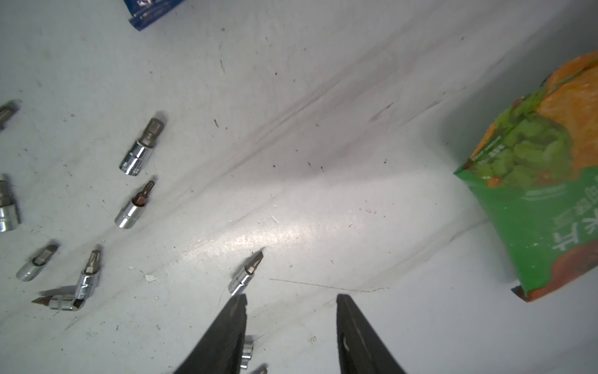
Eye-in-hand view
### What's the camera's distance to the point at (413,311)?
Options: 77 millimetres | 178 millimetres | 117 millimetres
178 millimetres

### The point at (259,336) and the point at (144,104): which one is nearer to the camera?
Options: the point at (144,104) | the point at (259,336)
the point at (144,104)

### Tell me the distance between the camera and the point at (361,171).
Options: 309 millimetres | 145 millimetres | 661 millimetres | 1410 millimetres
145 millimetres

